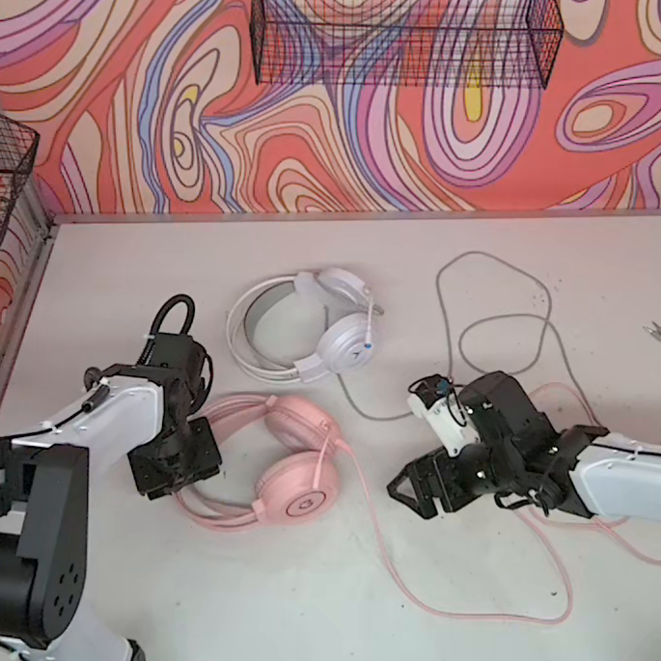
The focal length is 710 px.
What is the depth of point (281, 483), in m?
0.830
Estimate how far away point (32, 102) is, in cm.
109.3
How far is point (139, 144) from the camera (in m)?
1.165
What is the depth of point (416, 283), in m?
1.144
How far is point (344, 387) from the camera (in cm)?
102.0
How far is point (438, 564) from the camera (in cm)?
85.9
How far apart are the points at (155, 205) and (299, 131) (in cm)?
30.2
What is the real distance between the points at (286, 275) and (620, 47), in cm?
61.1
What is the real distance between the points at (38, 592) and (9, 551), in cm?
3.7
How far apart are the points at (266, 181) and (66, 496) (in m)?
0.829
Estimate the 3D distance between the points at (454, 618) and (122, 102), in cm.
87.3
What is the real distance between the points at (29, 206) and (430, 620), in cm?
92.3
